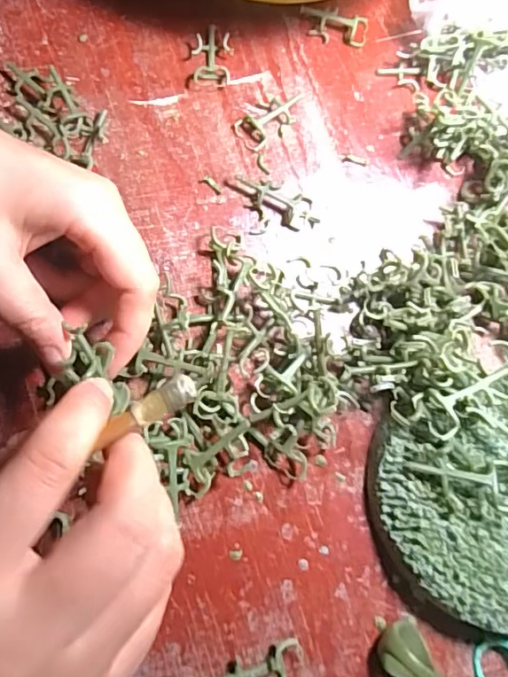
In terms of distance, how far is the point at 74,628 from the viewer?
6.27 inches

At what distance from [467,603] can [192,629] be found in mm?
118

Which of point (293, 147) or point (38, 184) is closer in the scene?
point (38, 184)

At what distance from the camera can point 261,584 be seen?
10.75 inches

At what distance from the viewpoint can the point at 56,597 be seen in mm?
156

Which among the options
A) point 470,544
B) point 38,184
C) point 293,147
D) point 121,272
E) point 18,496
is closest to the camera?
point 18,496

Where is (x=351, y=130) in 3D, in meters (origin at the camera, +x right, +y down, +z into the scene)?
(0.055, -0.124, 0.300)

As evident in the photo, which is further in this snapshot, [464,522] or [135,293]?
[464,522]

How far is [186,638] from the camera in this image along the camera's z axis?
26.7 cm

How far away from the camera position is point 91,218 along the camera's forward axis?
0.657ft

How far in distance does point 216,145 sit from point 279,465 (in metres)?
0.171

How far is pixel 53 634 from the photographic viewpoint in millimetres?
155

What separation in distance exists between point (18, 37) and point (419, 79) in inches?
9.56

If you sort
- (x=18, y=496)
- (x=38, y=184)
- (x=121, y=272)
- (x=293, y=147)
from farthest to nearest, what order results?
(x=293, y=147) → (x=121, y=272) → (x=38, y=184) → (x=18, y=496)

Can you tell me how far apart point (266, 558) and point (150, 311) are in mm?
129

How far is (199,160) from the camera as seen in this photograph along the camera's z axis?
0.934 feet

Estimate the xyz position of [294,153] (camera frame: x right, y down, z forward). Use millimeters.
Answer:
(22, -109, 294)

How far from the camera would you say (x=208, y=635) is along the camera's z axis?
0.268m

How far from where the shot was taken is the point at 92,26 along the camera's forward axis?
28.0 centimetres

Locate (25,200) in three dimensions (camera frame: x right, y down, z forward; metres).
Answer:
(-0.091, -0.056, 0.192)

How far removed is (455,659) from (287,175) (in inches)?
9.36

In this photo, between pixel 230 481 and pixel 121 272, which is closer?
pixel 121 272

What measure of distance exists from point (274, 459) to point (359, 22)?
257mm
